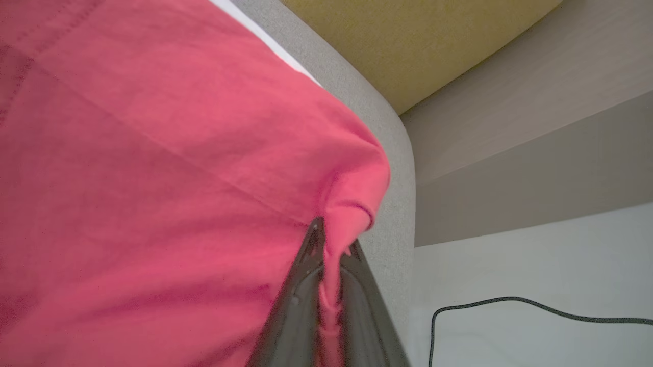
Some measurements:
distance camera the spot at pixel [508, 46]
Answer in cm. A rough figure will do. approximately 35 cm
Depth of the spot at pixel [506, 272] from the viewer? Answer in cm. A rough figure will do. approximately 43 cm
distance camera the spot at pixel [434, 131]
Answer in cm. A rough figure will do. approximately 41 cm
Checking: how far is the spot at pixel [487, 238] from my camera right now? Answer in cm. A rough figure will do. approximately 48 cm
